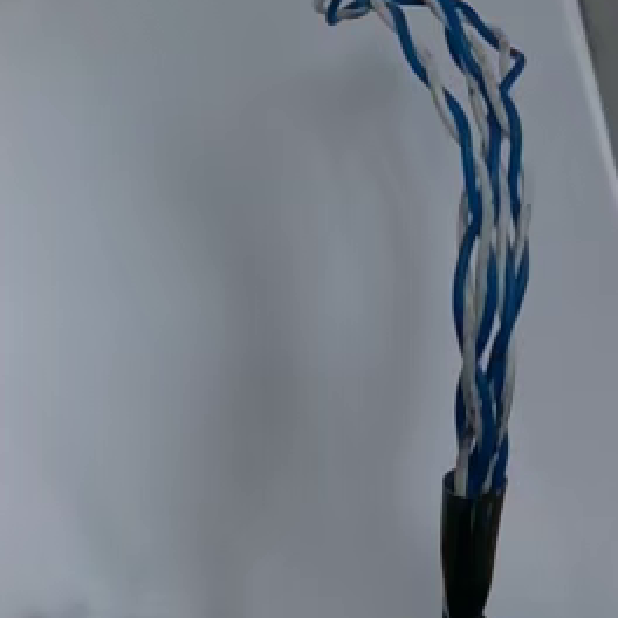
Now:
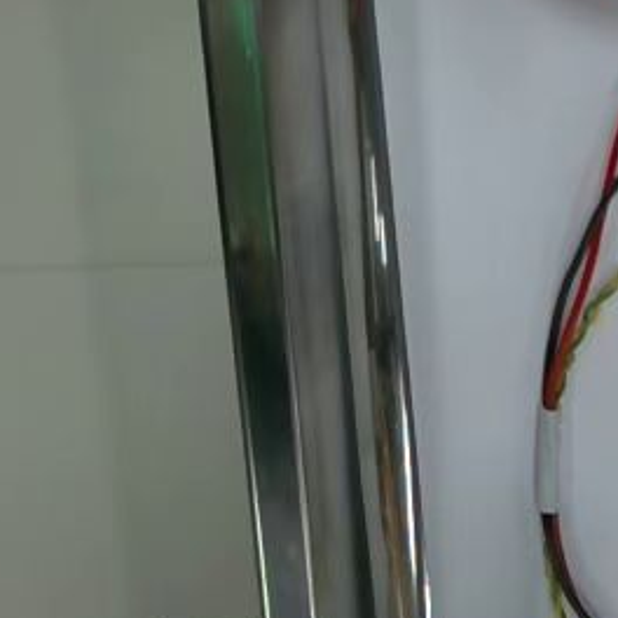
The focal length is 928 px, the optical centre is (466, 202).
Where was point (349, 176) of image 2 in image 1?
out of view
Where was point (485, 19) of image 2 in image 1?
out of view
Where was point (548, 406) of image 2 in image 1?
out of view
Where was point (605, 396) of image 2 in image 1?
out of view
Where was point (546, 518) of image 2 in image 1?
out of view
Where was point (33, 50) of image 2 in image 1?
out of view
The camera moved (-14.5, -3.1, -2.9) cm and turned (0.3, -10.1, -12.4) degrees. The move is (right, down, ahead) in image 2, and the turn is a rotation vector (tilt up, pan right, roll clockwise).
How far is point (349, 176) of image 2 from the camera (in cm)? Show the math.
In image 1: out of view, so can't triangulate
Depth: about 18.3 cm
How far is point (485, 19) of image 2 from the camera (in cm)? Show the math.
In image 1: out of view, so can't triangulate
Depth: about 18.1 cm
